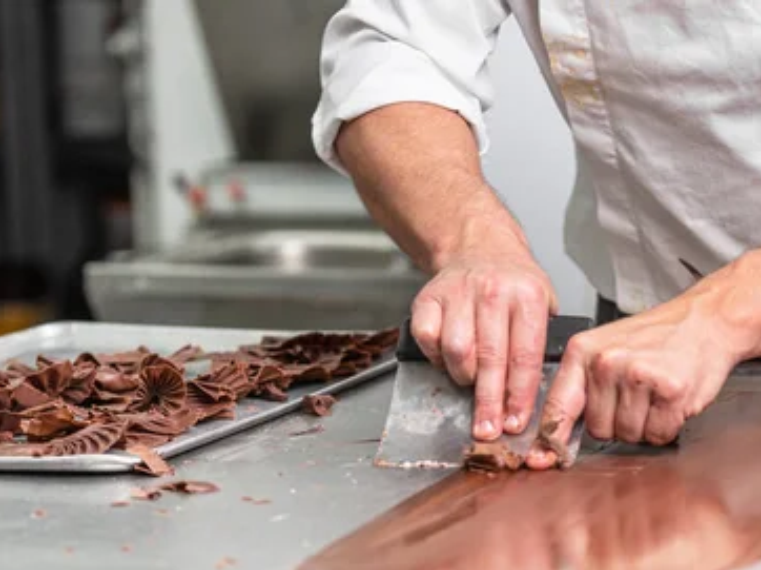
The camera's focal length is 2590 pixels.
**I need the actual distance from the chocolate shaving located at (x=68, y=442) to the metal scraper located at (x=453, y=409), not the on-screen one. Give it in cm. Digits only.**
24.8

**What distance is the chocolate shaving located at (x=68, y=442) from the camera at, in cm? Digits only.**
164.1

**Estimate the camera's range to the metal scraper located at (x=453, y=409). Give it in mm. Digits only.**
1689

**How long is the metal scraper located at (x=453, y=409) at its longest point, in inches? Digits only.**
5.9

